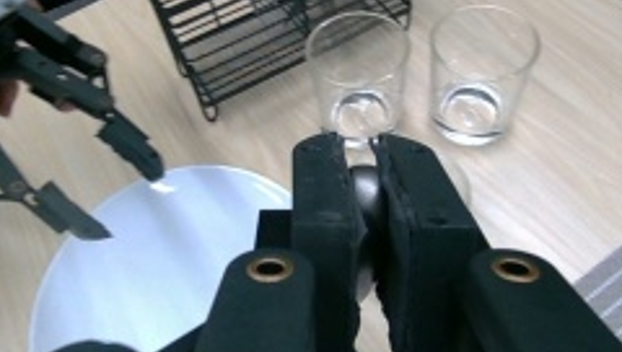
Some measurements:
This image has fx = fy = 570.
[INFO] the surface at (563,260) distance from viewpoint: 0.38 m.
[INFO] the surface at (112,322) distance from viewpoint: 0.39 m.
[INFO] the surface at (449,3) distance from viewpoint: 0.53 m.
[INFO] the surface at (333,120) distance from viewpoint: 0.43 m.
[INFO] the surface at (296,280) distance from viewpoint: 0.07 m.
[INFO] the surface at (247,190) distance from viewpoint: 0.42 m.
